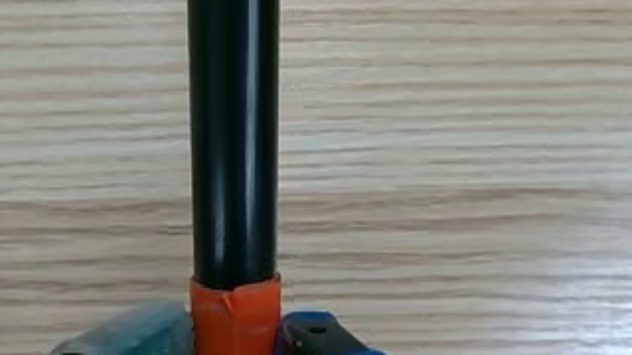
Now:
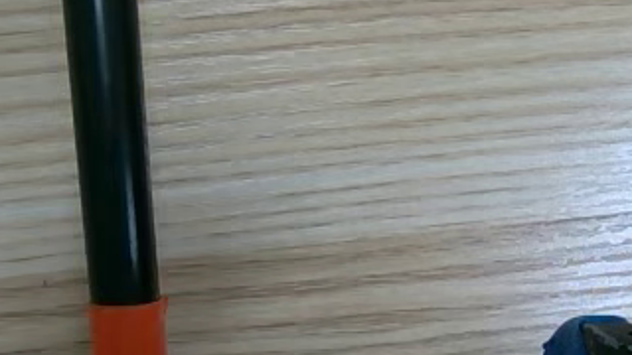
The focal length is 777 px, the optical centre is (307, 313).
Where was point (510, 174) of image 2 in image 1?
[469, 149]
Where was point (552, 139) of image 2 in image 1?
[501, 124]
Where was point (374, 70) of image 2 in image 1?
[365, 61]
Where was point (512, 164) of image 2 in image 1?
[470, 142]
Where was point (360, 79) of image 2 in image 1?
[354, 68]
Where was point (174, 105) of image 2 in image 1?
hidden
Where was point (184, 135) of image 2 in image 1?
hidden
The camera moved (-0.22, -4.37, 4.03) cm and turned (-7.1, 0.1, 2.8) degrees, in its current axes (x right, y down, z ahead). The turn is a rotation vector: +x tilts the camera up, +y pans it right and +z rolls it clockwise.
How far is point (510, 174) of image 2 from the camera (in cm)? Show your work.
In image 1: (469, 149)
Lens distortion: small
With the camera's turn undone = (469, 149) rotated by (7.1, -0.1, -2.8) degrees = (462, 37)
Parallax in y = 37 - 174 = -137 px
Pixels from centre = 37 - 313 = -276 px
Depth = (focal length · move down - pixels from centre · move ahead) / parallax = (777 · (-4.37) - (-276) · 4.03) / (-137) = (-3395.49 - (-1112.28)) / (-137) = -2283.21 / (-137) = 16.7 cm
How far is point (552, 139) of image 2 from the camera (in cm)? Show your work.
In image 1: (501, 124)
Lens distortion: small
With the camera's turn undone = (501, 124) rotated by (7.1, -0.1, -2.8) degrees = (495, 9)
Parallax in y = 9 - 139 = -130 px
Pixels from centre = 9 - 313 = -304 px
Depth = (focal length · move down - pixels from centre · move ahead) / parallax = (777 · (-4.37) - (-304) · 4.03) / (-130) = (-3395.49 - (-1225.12)) / (-130) = -2170.37 / (-130) = 16.7 cm
